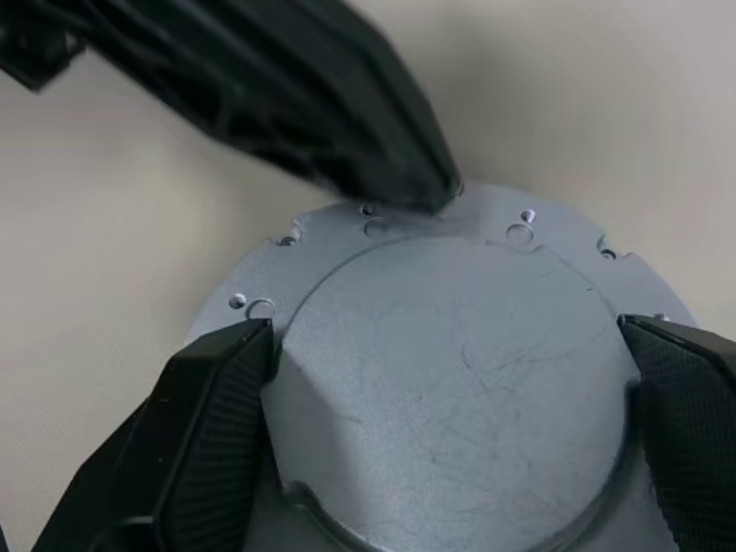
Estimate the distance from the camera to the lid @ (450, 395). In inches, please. 3.5
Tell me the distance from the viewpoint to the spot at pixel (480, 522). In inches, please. 3.1
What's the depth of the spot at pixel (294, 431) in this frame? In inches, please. 3.4
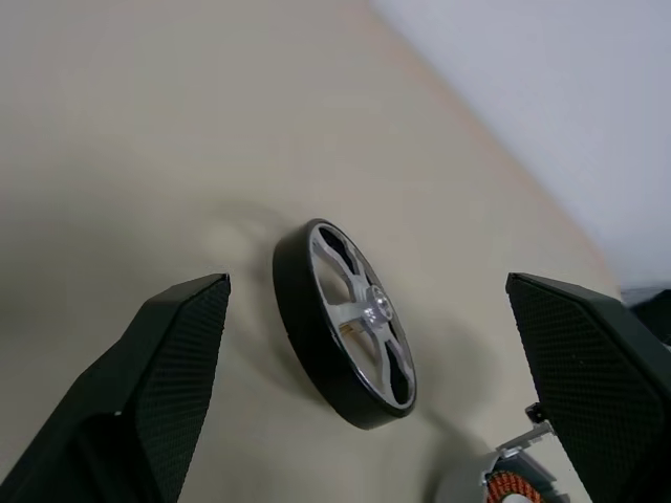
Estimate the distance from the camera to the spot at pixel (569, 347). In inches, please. 3.0
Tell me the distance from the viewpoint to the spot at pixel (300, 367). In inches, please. 6.4
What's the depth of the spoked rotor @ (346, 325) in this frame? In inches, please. 5.9
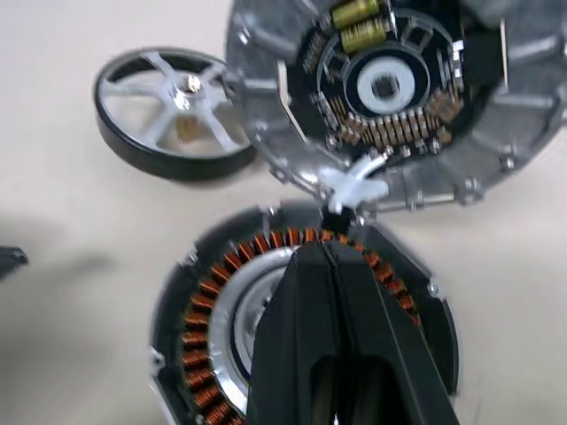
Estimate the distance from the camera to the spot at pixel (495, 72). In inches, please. 3.4
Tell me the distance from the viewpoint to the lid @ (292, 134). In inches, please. 4.4
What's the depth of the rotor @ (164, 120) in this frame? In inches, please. 6.0
